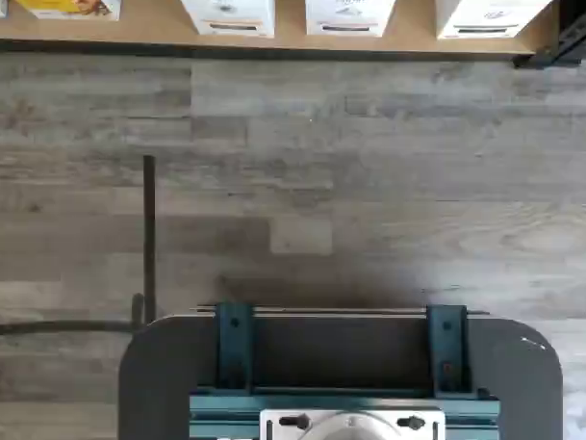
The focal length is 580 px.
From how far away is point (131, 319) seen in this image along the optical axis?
993mm

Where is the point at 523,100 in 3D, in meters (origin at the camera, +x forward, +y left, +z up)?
(0.989, -0.391, 0.201)

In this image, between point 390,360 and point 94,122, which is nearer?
point 390,360

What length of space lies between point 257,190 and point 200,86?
203 millimetres

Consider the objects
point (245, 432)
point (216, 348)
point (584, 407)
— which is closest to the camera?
point (245, 432)

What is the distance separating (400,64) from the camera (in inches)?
39.23

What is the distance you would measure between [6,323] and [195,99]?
50.1 centimetres

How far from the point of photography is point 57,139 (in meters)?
1.008

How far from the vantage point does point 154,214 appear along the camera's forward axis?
99.9 centimetres

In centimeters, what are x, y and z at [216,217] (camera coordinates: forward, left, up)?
(99.6, 13.1, 0.5)

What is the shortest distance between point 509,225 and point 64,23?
0.796 m

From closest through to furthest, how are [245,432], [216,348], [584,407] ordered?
[245,432], [216,348], [584,407]

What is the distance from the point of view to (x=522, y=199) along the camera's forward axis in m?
0.982

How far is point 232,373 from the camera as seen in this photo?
0.641 meters

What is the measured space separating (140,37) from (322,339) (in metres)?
0.574

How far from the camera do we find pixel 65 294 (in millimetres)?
999

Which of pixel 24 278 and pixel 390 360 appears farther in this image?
pixel 24 278

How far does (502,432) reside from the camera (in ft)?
2.139

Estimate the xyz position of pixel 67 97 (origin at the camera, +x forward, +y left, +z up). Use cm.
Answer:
(101.0, 38.6, 20.9)

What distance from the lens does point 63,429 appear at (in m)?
0.991

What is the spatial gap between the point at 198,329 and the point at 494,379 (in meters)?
0.340

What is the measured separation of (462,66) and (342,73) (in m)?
0.204
